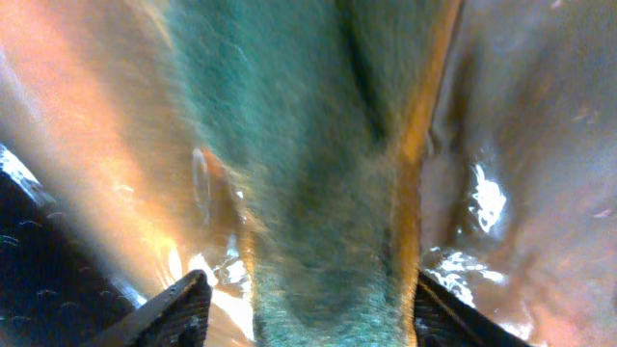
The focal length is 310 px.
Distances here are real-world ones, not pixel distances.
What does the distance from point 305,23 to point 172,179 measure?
0.196ft

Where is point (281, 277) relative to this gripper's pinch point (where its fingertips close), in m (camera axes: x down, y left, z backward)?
(0.000, 0.008, -0.009)

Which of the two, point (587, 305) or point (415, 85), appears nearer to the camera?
point (415, 85)

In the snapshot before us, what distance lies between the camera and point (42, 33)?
7.9 centimetres

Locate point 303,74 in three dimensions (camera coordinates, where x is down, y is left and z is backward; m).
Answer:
(-0.024, 0.001, -0.077)

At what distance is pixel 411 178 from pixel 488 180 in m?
0.020

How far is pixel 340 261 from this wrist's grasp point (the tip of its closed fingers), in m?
0.014

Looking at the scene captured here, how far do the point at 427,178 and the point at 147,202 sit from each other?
0.283ft

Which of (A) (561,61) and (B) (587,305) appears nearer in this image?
(A) (561,61)

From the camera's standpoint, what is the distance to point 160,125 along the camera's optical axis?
87mm

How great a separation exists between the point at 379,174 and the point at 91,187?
0.091 meters

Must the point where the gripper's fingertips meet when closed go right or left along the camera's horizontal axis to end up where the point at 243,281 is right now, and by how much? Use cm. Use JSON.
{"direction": "left", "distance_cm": 2.1}

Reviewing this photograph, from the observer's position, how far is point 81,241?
0.109 m

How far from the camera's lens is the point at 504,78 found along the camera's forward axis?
7.0 centimetres

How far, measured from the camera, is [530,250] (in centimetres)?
9.1

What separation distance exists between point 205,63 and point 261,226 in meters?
0.049

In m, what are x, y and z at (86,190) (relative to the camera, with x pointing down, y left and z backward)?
(0.006, 0.071, -0.101)

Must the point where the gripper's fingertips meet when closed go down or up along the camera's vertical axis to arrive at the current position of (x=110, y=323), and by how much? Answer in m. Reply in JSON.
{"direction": "down", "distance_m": 0.020}

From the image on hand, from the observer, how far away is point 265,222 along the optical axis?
96mm

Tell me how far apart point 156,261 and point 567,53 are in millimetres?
131

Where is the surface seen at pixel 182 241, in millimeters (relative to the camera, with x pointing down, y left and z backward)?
(23, 42, -106)

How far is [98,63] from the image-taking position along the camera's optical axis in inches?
3.16

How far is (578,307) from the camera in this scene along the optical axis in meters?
0.099

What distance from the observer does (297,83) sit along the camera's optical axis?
0.078m
